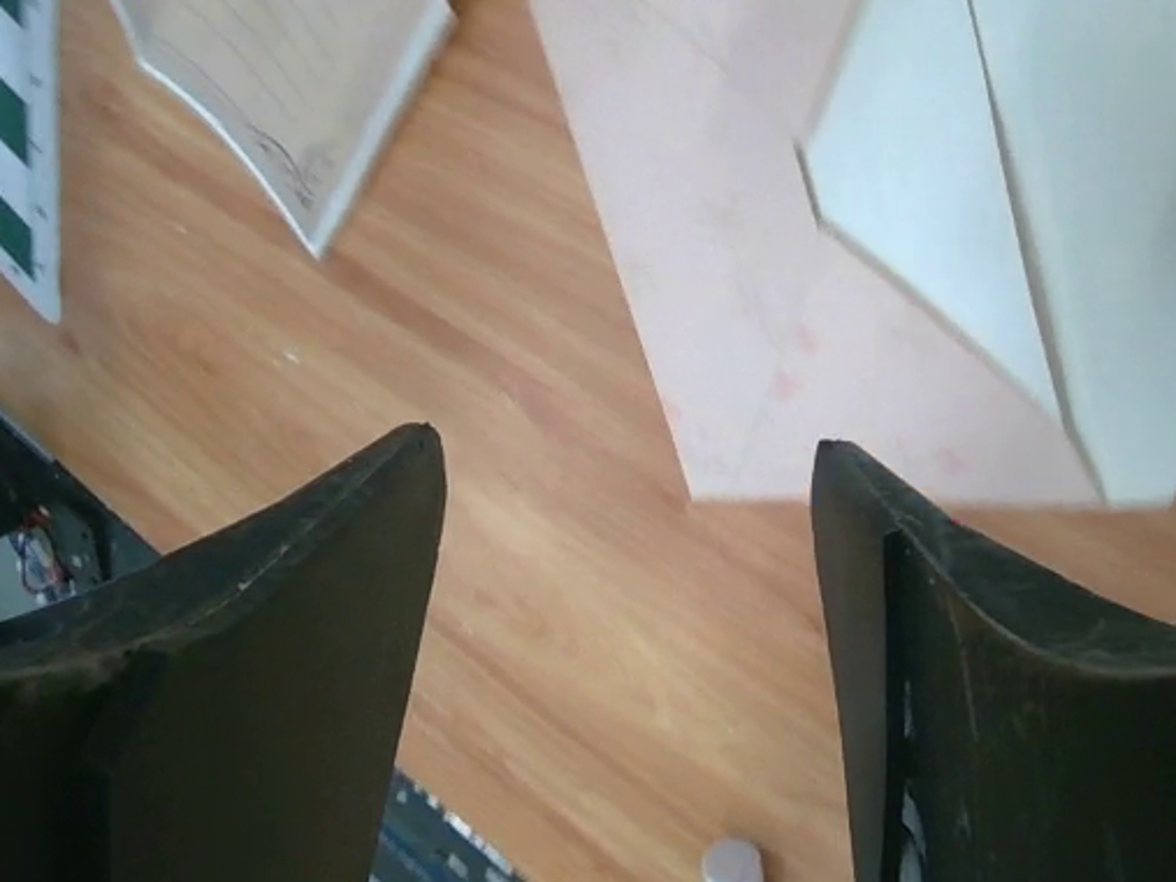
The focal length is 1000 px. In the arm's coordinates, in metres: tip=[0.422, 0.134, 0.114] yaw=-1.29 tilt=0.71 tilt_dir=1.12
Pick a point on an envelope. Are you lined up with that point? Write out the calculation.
Envelope: pixel (970, 131)
Spot straight below the gripper: (872, 262)
Gap right in the image ≈ 0.020 m
Gap up in the image ≈ 0.032 m
Image right, in the arm's axes = (cos(yaw), sin(yaw)) = (cos(-1.29), sin(-1.29)) = (0.277, -0.961)
Image up, in the arm's axes = (-sin(yaw), cos(yaw)) = (0.961, 0.277)
Move = gap right × image right + gap up × image up = 0.020 × (0.277, -0.961) + 0.032 × (0.961, 0.277) = (0.036, -0.010) m
Goal = tip + move = (0.422, 0.134) + (0.036, -0.010) = (0.458, 0.124) m
Distance to move = √(0.036² + (-0.010)²) = 0.037 m
Lined up (within 0.02 m)? 0.037 ≥ 0.02, so no
